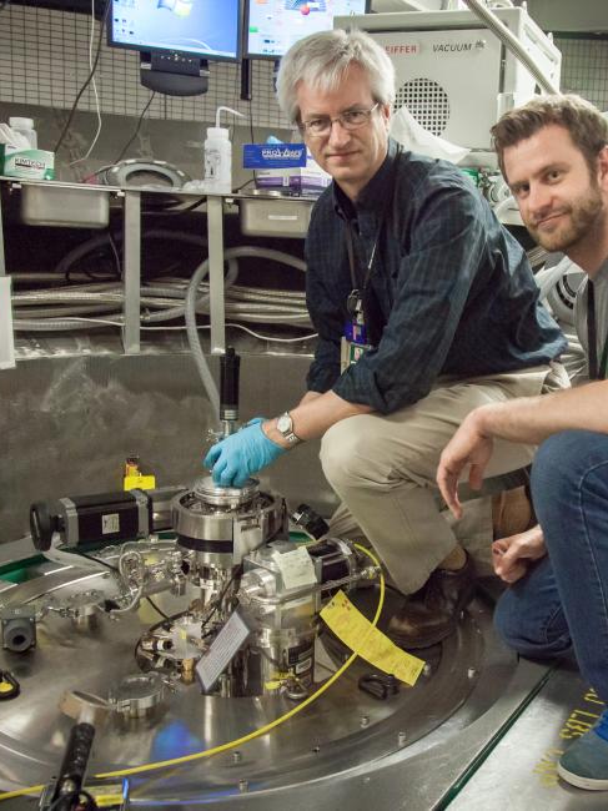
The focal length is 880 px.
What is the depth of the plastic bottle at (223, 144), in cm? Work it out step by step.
Edges: (228, 106), (213, 192)
True size ≈ 26.9 cm
Size in pixels = √((228 − 213)² + (192 − 106)²) = 87 px
Distance from the camera = focal length × true size ÷ size in pixels = 880 × 26.9 ÷ 87 = 272.1 cm
